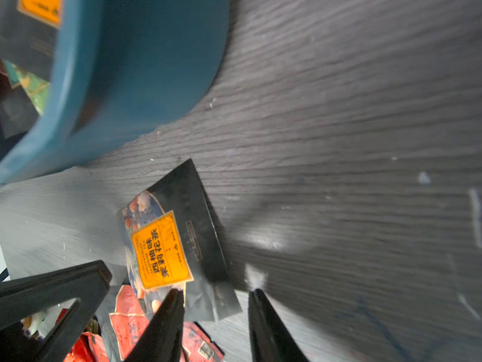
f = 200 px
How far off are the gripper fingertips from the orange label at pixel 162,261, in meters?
0.049
